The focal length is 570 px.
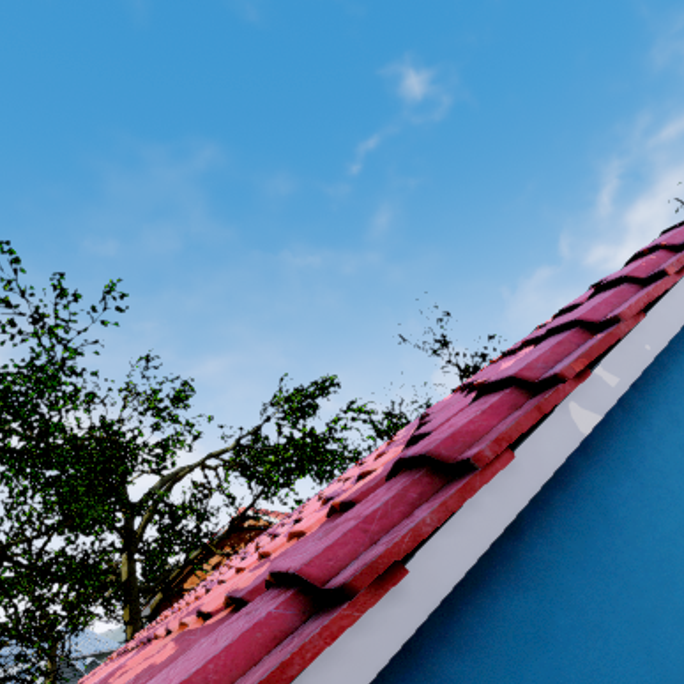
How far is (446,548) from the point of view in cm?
132

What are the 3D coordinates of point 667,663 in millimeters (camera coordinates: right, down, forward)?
(1157, 1148, 1726)

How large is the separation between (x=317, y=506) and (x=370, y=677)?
2.69m

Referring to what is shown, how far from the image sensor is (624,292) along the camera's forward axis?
2.32 meters

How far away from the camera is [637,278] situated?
2396mm

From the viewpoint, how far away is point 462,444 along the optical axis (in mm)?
1611

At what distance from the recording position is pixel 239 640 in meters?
1.19

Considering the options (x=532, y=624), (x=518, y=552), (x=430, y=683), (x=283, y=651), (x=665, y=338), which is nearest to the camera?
(x=283, y=651)

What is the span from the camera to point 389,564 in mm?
1238

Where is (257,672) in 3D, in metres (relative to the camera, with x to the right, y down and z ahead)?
(-0.17, 0.67, 1.08)

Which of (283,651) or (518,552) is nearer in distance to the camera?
(283,651)

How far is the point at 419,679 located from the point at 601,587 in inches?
31.3

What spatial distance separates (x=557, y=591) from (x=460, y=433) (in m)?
0.66

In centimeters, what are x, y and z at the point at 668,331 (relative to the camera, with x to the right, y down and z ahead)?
(131, -4, 213)

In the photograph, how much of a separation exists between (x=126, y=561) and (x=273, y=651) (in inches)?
754

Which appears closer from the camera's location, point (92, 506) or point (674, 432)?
point (674, 432)

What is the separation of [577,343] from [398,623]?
1.29 meters

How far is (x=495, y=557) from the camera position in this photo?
1.69 metres

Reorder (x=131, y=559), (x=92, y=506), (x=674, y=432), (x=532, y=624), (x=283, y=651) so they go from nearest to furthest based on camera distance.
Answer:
1. (x=283, y=651)
2. (x=532, y=624)
3. (x=674, y=432)
4. (x=92, y=506)
5. (x=131, y=559)

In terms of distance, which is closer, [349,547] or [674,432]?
[349,547]

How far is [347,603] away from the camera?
3.81 ft

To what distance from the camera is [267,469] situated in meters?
15.7

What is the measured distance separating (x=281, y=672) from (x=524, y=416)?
3.16ft
